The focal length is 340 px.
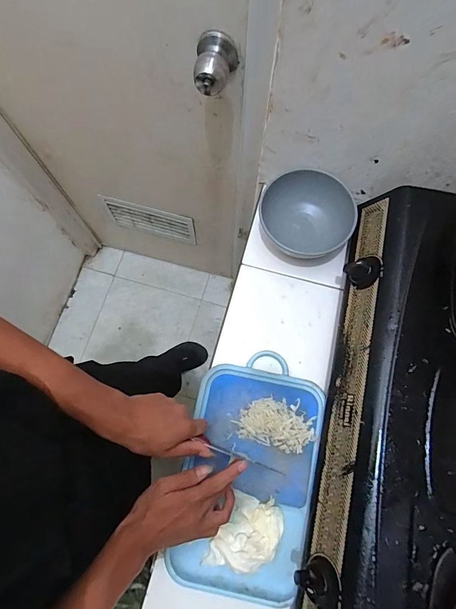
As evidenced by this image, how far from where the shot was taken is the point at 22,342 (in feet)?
1.20

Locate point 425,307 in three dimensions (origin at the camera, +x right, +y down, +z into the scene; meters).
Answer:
(0.278, 0.004, 0.479)

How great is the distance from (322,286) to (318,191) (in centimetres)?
17.1

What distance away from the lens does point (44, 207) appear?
113.0 centimetres

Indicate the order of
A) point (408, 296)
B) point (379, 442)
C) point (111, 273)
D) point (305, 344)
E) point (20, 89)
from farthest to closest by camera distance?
1. point (111, 273)
2. point (20, 89)
3. point (305, 344)
4. point (408, 296)
5. point (379, 442)

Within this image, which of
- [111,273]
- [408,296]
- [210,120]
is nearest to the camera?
[408,296]

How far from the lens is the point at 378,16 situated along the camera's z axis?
366 mm

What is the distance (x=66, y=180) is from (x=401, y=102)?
0.94 m

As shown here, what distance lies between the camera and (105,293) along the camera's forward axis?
1457 millimetres

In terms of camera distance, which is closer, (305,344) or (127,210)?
(305,344)

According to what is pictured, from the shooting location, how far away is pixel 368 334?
0.49m

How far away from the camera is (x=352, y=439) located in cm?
46.0

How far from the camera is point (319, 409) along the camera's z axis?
1.749 ft

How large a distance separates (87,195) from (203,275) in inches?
22.51

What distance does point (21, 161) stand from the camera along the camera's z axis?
36.50 inches

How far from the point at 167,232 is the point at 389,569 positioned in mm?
1081

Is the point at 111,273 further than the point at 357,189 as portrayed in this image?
Yes

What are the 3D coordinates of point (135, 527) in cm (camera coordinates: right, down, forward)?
(-11.5, 27.7, 42.4)

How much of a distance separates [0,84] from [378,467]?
1013mm

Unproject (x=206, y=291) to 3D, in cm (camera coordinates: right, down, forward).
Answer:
(-9.3, -5.8, 147.5)

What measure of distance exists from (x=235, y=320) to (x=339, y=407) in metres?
0.22

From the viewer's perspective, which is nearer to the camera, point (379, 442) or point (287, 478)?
point (379, 442)

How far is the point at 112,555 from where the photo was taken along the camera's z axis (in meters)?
0.40
